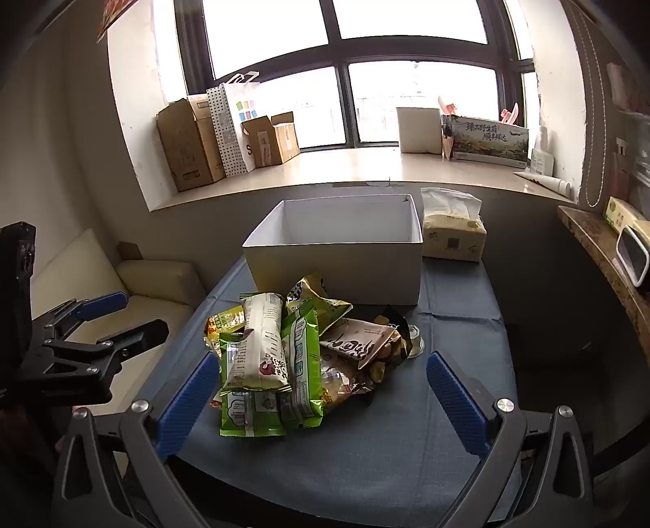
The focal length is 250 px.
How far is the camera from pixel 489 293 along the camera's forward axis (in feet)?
1.248

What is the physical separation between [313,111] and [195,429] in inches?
47.75

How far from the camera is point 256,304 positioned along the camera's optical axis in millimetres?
336

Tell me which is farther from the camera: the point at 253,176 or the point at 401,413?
the point at 253,176

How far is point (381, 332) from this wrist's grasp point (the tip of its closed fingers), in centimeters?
17.1

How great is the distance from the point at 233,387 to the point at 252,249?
8.92 inches

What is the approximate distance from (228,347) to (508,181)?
0.749 metres

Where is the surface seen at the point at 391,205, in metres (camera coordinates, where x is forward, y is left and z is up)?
(0.500, -0.151, 0.161)

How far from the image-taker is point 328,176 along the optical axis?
0.641 m

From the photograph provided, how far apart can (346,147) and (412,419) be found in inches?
42.42

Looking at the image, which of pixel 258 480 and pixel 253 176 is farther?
pixel 253 176

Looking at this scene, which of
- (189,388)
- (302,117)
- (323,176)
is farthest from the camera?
(302,117)

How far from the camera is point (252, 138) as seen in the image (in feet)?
2.803

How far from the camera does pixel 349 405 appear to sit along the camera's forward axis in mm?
284

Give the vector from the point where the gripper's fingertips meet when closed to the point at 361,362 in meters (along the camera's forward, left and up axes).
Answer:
(0.135, -0.044, -0.053)

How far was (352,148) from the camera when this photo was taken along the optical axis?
0.996 m

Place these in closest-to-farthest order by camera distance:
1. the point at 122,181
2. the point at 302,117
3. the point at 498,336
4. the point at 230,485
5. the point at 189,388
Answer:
the point at 189,388 → the point at 230,485 → the point at 498,336 → the point at 122,181 → the point at 302,117

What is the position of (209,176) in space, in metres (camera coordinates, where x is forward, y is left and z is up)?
(0.868, 0.447, 0.420)

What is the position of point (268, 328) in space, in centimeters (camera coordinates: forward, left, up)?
(29.7, 6.4, -5.8)

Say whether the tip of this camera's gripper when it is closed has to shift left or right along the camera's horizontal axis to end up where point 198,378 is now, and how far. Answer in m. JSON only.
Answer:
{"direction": "left", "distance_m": 0.051}

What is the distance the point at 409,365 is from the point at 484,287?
226 millimetres

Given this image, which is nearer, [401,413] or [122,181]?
[401,413]

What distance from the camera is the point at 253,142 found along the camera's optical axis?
2.834ft

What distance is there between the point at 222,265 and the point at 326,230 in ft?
1.623

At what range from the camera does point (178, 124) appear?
0.730 m

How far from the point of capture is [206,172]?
2.815 ft

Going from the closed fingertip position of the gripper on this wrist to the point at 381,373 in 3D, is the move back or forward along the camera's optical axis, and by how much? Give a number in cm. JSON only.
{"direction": "forward", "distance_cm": 15.8}
